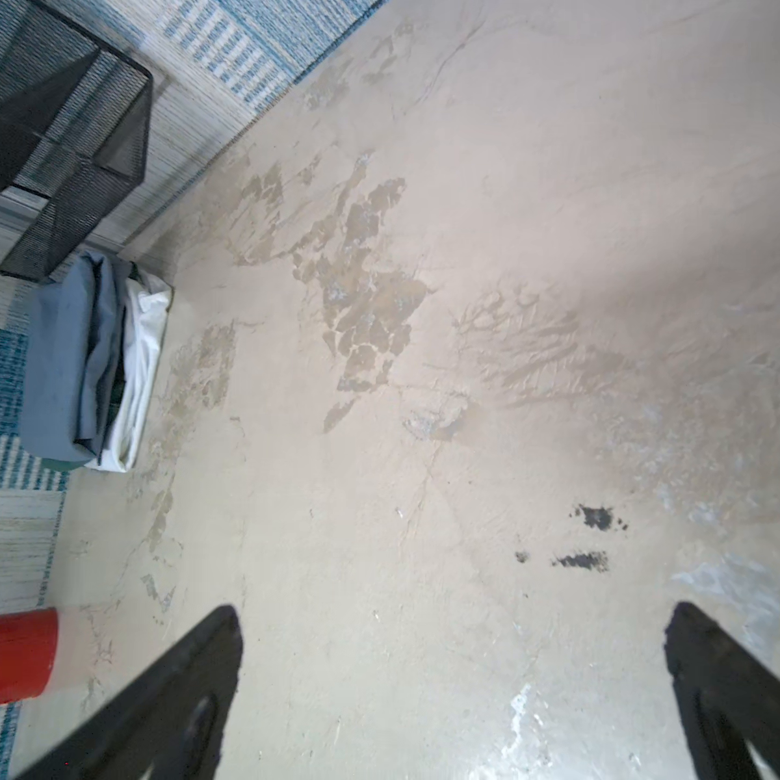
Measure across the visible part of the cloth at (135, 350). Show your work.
True span ≈ 22.4 cm
Edges: (111, 470), (151, 275)
Apparent span = √((151 - 111)² + (470 - 275)²) = 199 px
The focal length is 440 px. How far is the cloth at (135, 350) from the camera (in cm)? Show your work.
Distance = focal length · true span / apparent span = 440 · 22.4 / 199 = 49.5 cm
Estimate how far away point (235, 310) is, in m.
0.420
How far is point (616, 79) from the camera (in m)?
0.221
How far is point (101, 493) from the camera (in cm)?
53.8
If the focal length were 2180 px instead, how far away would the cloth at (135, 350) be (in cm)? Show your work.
Distance = focal length · true span / apparent span = 2180 · 22.4 / 199 = 245.4 cm
